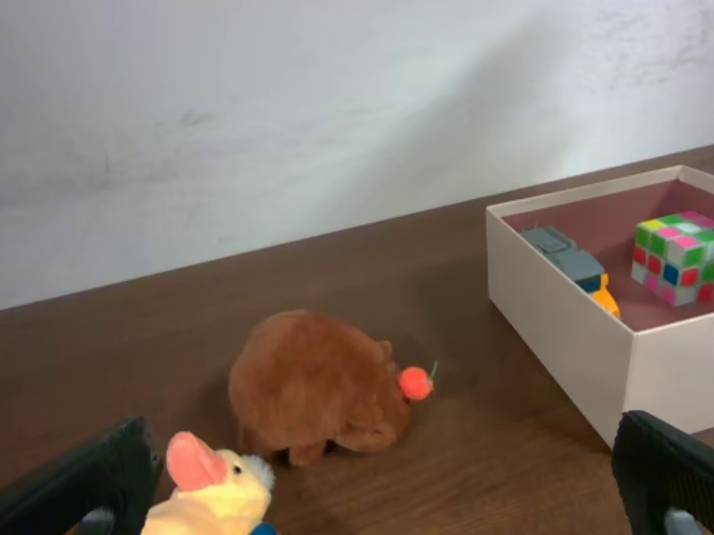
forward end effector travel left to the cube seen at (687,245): 27.7 centimetres
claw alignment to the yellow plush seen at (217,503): 8.6 centimetres left; 14.0 centimetres down
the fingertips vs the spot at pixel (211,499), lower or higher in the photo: higher
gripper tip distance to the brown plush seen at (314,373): 19.5 centimetres
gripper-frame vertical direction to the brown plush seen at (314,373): down
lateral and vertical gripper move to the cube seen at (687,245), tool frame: 23.4 centimetres right; 7.8 centimetres down
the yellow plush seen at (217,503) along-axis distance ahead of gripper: 9.4 centimetres
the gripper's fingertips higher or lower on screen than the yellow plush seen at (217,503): higher
